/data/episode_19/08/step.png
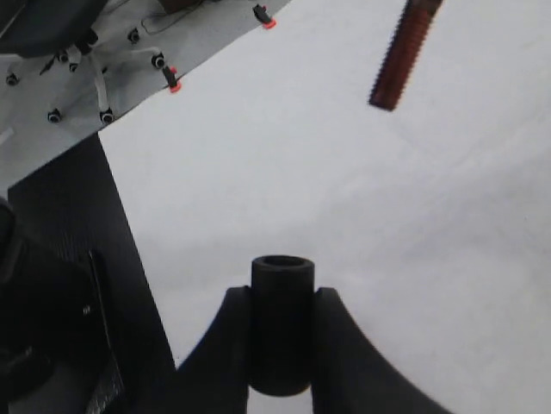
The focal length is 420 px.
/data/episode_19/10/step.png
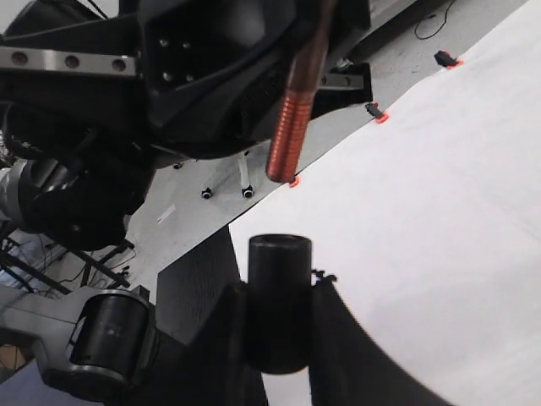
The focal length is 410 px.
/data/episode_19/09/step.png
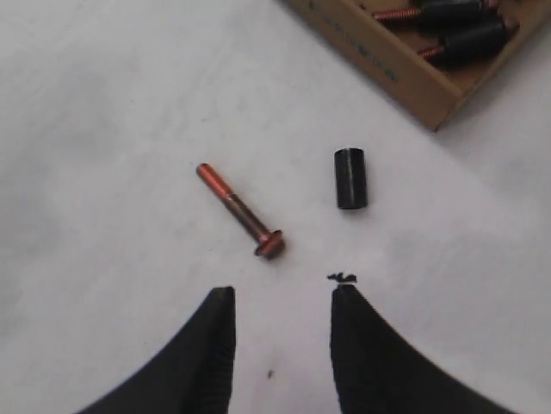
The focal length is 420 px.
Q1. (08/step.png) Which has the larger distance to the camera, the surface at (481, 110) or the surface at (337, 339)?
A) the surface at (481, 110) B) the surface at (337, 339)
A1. A)

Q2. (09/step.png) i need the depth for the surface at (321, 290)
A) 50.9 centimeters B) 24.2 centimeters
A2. B)

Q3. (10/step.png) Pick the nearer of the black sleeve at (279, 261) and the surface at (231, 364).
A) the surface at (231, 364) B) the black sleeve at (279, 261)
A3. A)

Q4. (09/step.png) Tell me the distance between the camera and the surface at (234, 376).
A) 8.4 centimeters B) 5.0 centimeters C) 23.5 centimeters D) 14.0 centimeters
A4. C)

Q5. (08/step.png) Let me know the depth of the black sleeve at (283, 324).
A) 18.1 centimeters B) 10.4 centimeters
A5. B)

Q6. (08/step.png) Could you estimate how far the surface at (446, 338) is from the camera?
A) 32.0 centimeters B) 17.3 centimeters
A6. A)

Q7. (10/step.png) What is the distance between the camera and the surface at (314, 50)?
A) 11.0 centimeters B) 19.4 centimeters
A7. A)

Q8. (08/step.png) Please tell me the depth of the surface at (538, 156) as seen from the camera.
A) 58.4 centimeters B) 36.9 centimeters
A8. B)

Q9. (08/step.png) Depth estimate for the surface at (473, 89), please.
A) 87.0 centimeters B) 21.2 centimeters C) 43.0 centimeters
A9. C)

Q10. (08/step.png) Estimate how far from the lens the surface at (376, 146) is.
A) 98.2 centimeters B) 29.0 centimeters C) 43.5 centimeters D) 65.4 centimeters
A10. C)

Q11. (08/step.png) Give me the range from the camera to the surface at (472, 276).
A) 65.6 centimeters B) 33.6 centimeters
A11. B)

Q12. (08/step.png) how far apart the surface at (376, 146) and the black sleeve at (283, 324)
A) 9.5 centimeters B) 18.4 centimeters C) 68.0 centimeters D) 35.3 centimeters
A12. D)

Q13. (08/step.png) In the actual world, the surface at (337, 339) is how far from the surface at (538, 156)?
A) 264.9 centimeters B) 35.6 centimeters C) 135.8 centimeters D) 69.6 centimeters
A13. B)

